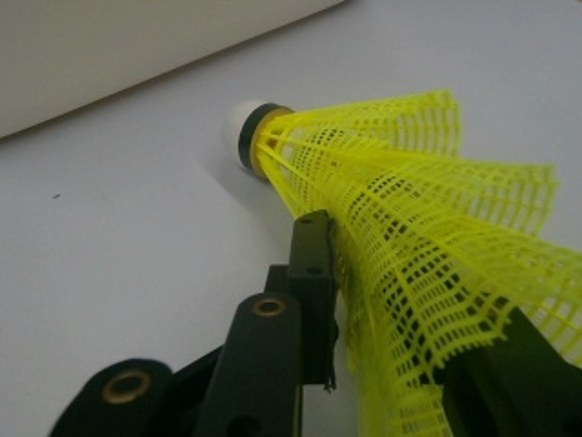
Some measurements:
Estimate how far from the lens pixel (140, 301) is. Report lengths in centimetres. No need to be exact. 13
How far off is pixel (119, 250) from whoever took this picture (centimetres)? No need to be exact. 14
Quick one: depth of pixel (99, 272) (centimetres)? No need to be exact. 14
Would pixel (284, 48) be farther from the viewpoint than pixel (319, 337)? Yes
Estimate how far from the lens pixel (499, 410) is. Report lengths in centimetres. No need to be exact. 5
